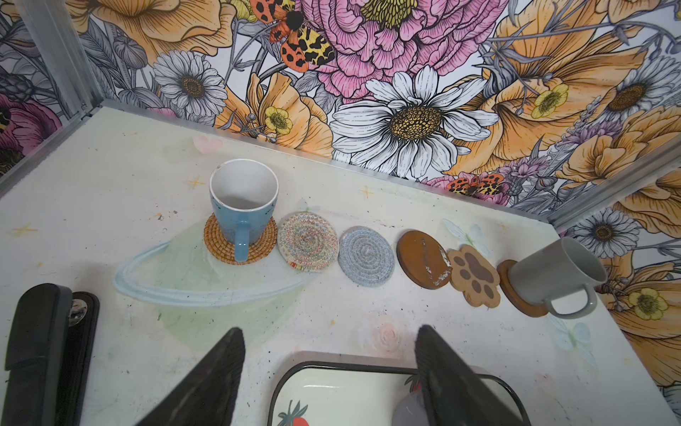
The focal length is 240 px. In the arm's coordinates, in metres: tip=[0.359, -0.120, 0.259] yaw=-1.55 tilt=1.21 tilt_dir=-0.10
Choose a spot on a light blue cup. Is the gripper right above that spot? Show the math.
Light blue cup: at (244, 184)
Going straight down, the gripper lands at: (263, 401)
Offset right in the image: about -0.074 m
Offset up in the image: about 0.223 m
Image right, in the arm's axes = (cos(yaw), sin(yaw)) = (cos(-1.55), sin(-1.55)) = (0.021, -1.000)
Image up, in the arm's axes = (-sin(yaw), cos(yaw)) = (1.000, 0.021)
Move = offset right * image right + offset up * image up = -0.074 * (0.021, -1.000) + 0.223 * (1.000, 0.021) = (0.221, 0.079) m
Target = tip + move = (0.359, -0.120) + (0.221, 0.079) = (0.580, -0.041) m
Length of the move = sqrt(0.221^2 + 0.079^2) = 0.235 m
Lined up (within 0.02 m)? 0.235 >= 0.02, so no
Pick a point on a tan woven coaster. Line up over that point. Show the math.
Tan woven coaster: at (221, 247)
Going straight down, the gripper lands at: (263, 401)
Offset right in the image: about -0.092 m
Offset up in the image: about 0.167 m
Image right, in the arm's axes = (cos(yaw), sin(yaw)) = (cos(-1.55), sin(-1.55)) = (0.021, -1.000)
Image up, in the arm's axes = (-sin(yaw), cos(yaw)) = (1.000, 0.021)
Move = offset right * image right + offset up * image up = -0.092 * (0.021, -1.000) + 0.167 * (1.000, 0.021) = (0.165, 0.096) m
Target = tip + move = (0.359, -0.120) + (0.165, 0.096) = (0.524, -0.024) m
Length of the move = sqrt(0.165^2 + 0.096^2) = 0.191 m
Lined up before the move (within 0.02 m)? 0.191 >= 0.02, so no
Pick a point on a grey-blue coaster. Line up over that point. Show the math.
Grey-blue coaster: at (365, 256)
Going straight down, the gripper lands at: (263, 401)
Offset right in the image: about 0.140 m
Offset up in the image: about 0.190 m
Image right, in the arm's axes = (cos(yaw), sin(yaw)) = (cos(-1.55), sin(-1.55)) = (0.021, -1.000)
Image up, in the arm's axes = (-sin(yaw), cos(yaw)) = (1.000, 0.021)
Move = offset right * image right + offset up * image up = 0.140 * (0.021, -1.000) + 0.190 * (1.000, 0.021) = (0.193, -0.136) m
Target = tip + move = (0.359, -0.120) + (0.193, -0.136) = (0.552, -0.256) m
Length of the move = sqrt(0.193^2 + (-0.136)^2) = 0.236 m
Lined up before the move (within 0.02 m)? 0.236 >= 0.02, so no
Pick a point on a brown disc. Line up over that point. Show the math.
Brown disc: at (422, 256)
Going straight down, the gripper lands at: (263, 401)
Offset right in the image: about 0.255 m
Offset up in the image: about 0.207 m
Image right, in the arm's axes = (cos(yaw), sin(yaw)) = (cos(-1.55), sin(-1.55)) = (0.021, -1.000)
Image up, in the arm's axes = (-sin(yaw), cos(yaw)) = (1.000, 0.021)
Move = offset right * image right + offset up * image up = 0.255 * (0.021, -1.000) + 0.207 * (1.000, 0.021) = (0.212, -0.251) m
Target = tip + move = (0.359, -0.120) + (0.212, -0.251) = (0.571, -0.371) m
Length of the move = sqrt(0.212^2 + (-0.251)^2) = 0.329 m
Lined up before the move (within 0.02 m)? 0.329 >= 0.02, so no
